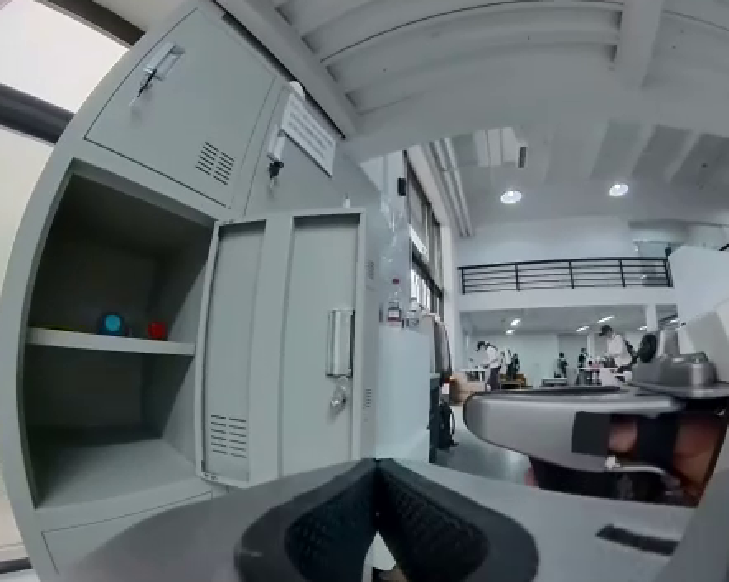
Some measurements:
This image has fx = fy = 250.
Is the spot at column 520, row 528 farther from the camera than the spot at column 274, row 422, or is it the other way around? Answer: The spot at column 274, row 422.
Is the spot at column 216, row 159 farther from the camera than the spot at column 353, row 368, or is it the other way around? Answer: The spot at column 216, row 159.
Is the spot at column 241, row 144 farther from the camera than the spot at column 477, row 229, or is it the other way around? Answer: The spot at column 477, row 229.
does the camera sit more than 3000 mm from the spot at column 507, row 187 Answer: Yes.
